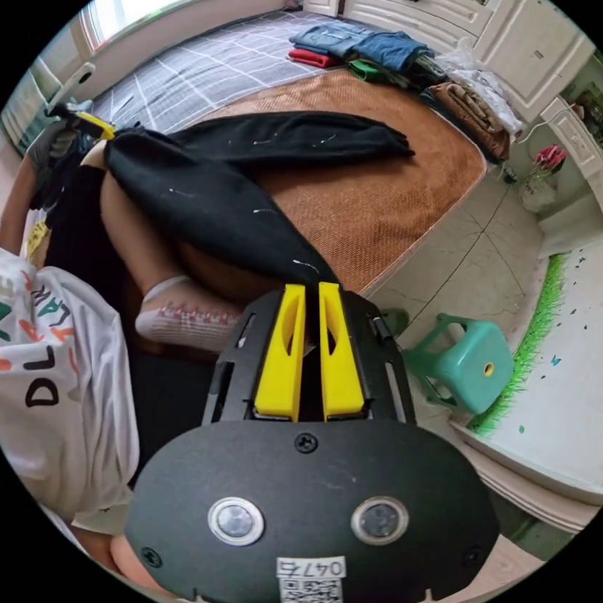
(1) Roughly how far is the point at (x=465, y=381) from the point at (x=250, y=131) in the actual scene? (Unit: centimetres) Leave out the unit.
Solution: 101.4
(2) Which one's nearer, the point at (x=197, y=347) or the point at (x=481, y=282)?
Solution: point at (x=197, y=347)
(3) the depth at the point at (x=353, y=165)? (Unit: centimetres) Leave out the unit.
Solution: 39.5
